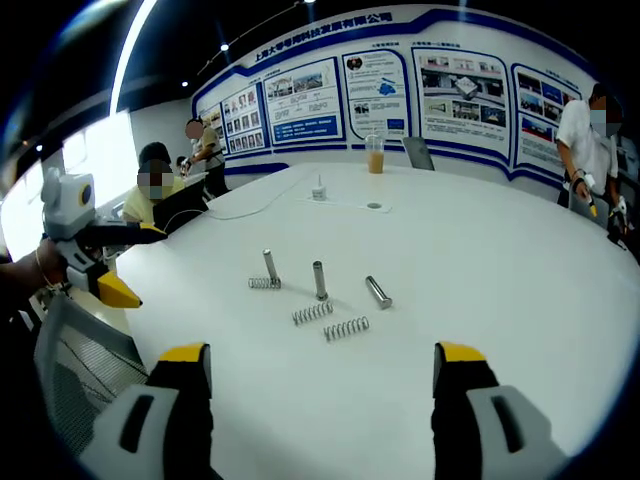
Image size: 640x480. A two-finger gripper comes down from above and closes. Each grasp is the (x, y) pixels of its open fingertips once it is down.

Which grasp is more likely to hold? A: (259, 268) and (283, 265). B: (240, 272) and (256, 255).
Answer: A

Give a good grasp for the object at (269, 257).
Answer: [[258, 276], [275, 259]]

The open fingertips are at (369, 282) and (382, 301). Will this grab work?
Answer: No

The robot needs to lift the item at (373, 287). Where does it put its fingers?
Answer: [[365, 296], [386, 289]]

